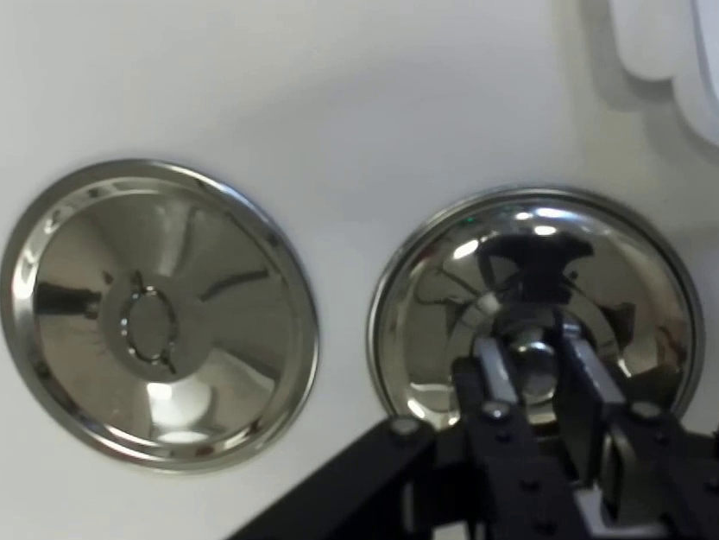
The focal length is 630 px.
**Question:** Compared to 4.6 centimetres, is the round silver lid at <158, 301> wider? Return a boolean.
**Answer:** true

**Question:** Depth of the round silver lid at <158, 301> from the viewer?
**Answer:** roughly 19.7 centimetres

